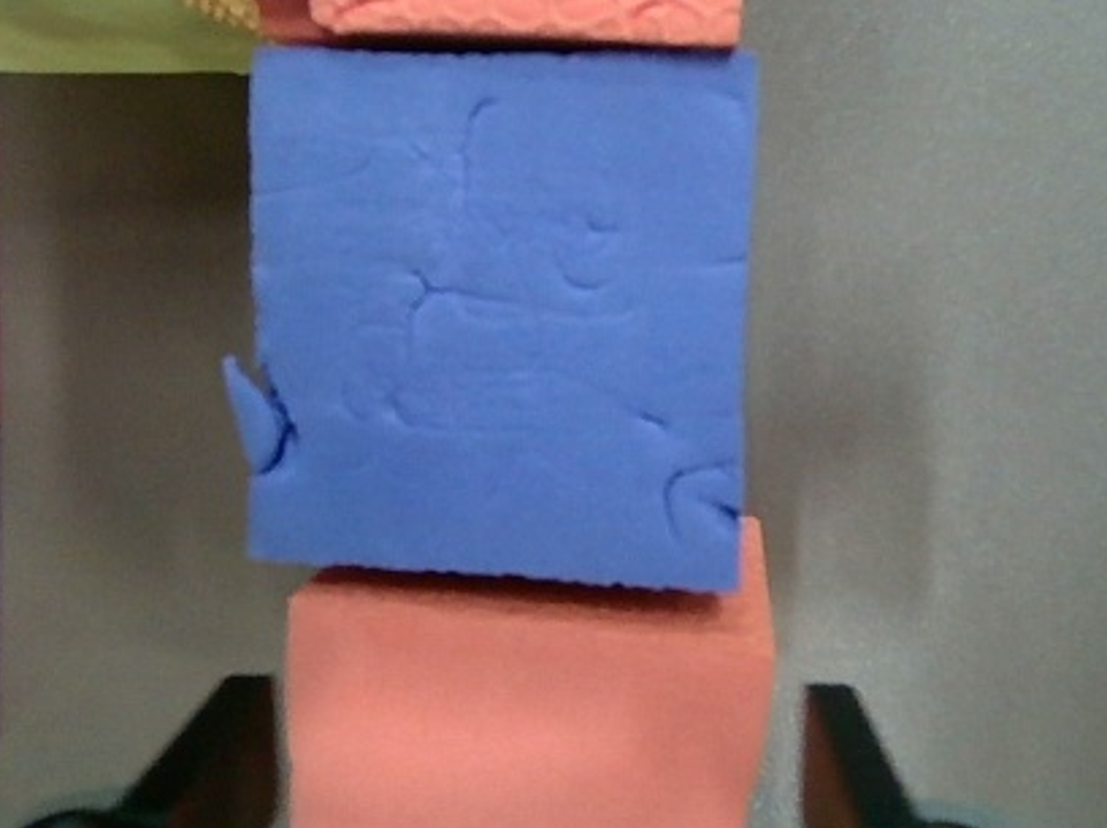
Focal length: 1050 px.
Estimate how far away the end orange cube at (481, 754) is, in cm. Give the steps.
Actual size ≈ 5.7 cm
Edges: (288, 754), (761, 754)
Size in pixels = 761 - 288 = 473 px
Depth = focal length * actual size / size in pixels = 1050 * 5.7 / 473 = 12.7 cm
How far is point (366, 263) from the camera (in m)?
0.121
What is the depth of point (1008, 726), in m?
0.177
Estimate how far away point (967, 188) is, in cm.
16.9
